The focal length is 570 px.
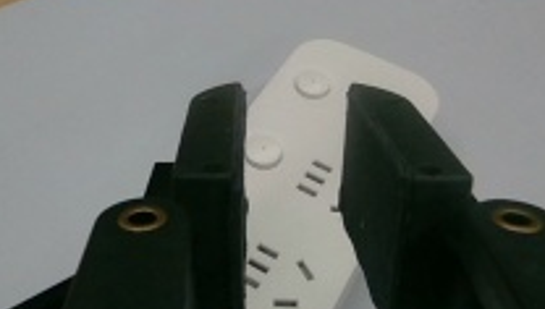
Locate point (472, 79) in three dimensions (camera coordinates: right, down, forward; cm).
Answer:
(10.4, -3.9, 29.8)

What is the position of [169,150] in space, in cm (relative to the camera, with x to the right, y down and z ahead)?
(-4.7, -0.2, 25.5)

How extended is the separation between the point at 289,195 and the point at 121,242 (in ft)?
0.45

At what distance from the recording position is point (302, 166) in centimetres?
21.5

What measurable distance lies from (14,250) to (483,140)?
21.4 cm

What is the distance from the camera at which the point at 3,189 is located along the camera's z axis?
9.33 inches

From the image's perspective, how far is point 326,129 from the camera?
22.7cm

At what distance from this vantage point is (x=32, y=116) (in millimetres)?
261

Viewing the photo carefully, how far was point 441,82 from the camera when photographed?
11.66 inches

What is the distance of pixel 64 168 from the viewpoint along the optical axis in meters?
0.24

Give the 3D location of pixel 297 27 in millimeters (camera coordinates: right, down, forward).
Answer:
(13, -69, 312)

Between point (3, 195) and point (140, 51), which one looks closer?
point (3, 195)

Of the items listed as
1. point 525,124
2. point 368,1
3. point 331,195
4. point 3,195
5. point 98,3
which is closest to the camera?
point 331,195

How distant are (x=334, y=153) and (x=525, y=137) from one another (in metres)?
0.11

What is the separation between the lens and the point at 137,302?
63mm

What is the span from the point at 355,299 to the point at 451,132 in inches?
4.02

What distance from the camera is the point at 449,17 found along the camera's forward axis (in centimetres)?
32.8

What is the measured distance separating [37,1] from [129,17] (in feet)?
0.17

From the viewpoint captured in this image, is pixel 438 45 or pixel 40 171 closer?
pixel 40 171

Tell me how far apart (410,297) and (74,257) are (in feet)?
0.55

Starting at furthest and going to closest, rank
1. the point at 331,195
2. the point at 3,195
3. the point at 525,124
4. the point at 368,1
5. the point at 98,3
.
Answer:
1. the point at 368,1
2. the point at 98,3
3. the point at 525,124
4. the point at 3,195
5. the point at 331,195

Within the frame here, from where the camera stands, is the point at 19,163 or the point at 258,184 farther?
the point at 19,163

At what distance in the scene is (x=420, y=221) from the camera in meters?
0.08
